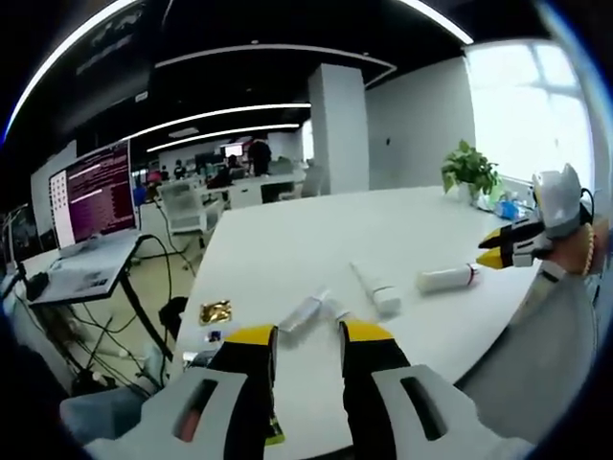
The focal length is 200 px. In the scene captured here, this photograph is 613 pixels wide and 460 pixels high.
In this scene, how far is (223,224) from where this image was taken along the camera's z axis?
0.862m

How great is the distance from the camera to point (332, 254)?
527mm

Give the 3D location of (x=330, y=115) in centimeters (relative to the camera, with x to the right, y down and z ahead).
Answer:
(31.8, -177.2, 278.6)

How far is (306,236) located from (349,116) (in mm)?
2949

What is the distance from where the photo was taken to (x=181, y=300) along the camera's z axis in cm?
101.5

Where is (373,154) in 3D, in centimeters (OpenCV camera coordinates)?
(132.1, -158.3, 394.0)

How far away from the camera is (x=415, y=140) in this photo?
282.2cm

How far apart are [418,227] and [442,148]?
2.610 meters

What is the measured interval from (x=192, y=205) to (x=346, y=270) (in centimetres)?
182.3

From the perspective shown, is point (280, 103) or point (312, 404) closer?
point (312, 404)

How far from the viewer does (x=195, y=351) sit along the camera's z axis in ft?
0.778

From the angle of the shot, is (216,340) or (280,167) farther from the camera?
(280,167)

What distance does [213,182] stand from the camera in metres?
2.497

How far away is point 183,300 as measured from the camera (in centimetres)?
102.0

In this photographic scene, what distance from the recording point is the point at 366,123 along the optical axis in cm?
298.5

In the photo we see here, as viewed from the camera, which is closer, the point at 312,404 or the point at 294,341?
the point at 312,404

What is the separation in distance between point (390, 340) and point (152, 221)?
9.153 ft
